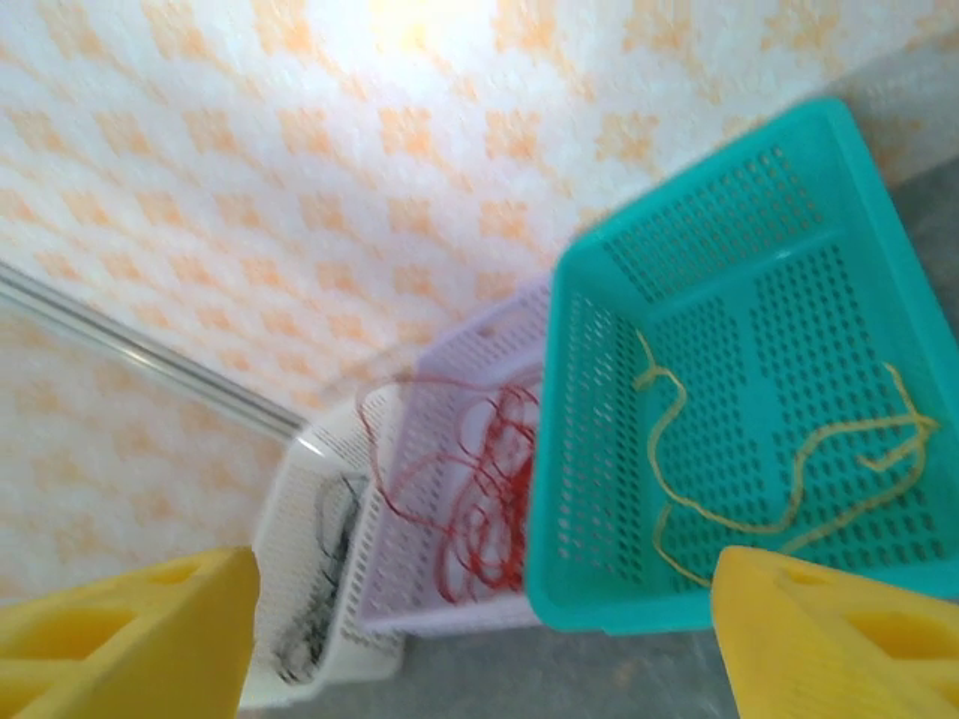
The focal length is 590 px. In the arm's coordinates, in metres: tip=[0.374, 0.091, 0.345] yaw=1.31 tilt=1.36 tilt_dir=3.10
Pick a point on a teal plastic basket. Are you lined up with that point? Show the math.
Teal plastic basket: pixel (600, 451)
Going straight down, the gripper lands: below the image
Offset right in the image ≈ -0.140 m
Offset up in the image ≈ 0.243 m
Image right, in the arm's axes = (cos(yaw), sin(yaw)) = (cos(1.31), sin(1.31)) = (0.258, 0.966)
Image up, in the arm's axes = (-sin(yaw), cos(yaw)) = (-0.966, 0.258)
Move = offset right × image right + offset up × image up = -0.140 × (0.258, 0.966) + 0.243 × (-0.966, 0.258) = (-0.271, -0.073) m
Goal = tip + move = (0.374, 0.091) + (-0.271, -0.073) = (0.103, 0.018) m
Length of the move = √((-0.271)² + (-0.073)²) = 0.281 m
Lined up (within 0.02 m)? 0.281 ≥ 0.02, so no
